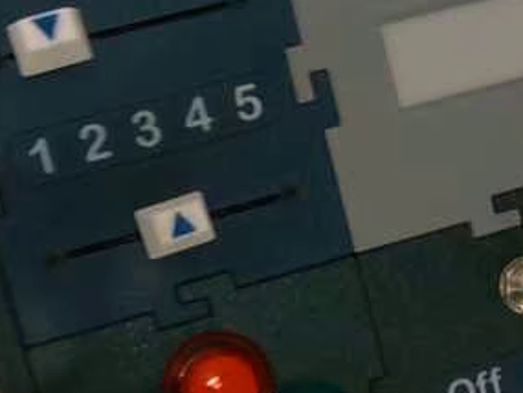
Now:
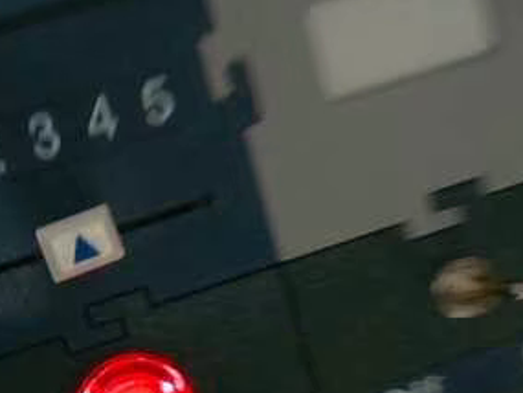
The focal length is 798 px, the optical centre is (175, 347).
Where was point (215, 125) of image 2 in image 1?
[299, 125]
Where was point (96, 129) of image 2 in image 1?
[192, 124]
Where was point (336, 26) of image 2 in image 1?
[407, 43]
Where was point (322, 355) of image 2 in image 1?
[392, 342]
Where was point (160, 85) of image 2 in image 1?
[250, 90]
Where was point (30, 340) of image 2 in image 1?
[123, 314]
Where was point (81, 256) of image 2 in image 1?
[177, 234]
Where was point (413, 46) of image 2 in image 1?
[478, 63]
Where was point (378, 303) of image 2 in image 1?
[445, 296]
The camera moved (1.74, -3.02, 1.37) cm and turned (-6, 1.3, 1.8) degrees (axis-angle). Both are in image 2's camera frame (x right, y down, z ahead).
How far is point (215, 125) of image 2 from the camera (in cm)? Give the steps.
In image 1: (299, 125)
Lens distortion: small
Without the rotation = (299, 125) rotated by (6, -1.3, -1.8) degrees = (276, 29)
Shift in y = 29 − 125 = -96 px
Pixels from centre = 29 − 347 = -318 px
Depth = (focal length × move down − pixels from centre × move ahead) ÷ shift = (798 × (-3.02) − (-318) × 1.37) ÷ (-96) = (-2409.96 − (-435.66)) ÷ (-96) = -1974.3 ÷ (-96) = 20.6 cm
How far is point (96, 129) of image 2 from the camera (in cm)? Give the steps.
In image 1: (192, 124)
Lens distortion: small
Without the rotation = (192, 124) rotated by (6, -1.3, -1.8) degrees = (166, 31)
Shift in y = 31 − 129 = -98 px
Pixels from centre = 31 − 347 = -316 px
Depth = (focal length × move down − pixels from centre × move ahead) ÷ shift = (798 × (-3.02) − (-316) × 1.37) ÷ (-98) = (-2409.96 − (-432.92)) ÷ (-98) = -1977.04 ÷ (-98) = 20.2 cm
